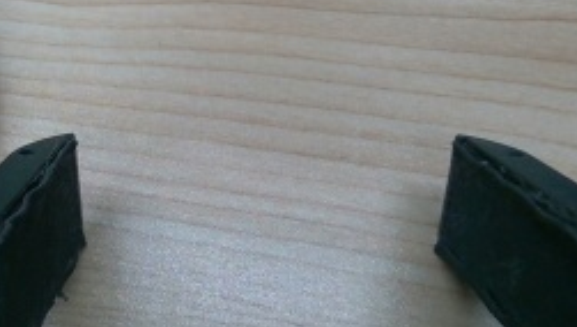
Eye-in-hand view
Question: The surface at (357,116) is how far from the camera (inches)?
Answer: 4.8

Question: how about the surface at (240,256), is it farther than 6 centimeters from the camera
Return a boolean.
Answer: true

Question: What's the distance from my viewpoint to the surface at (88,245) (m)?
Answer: 0.103

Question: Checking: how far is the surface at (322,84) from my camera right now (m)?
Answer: 0.124

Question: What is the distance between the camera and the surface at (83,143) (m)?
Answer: 0.111

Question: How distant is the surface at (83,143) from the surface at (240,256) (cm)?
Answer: 4.5

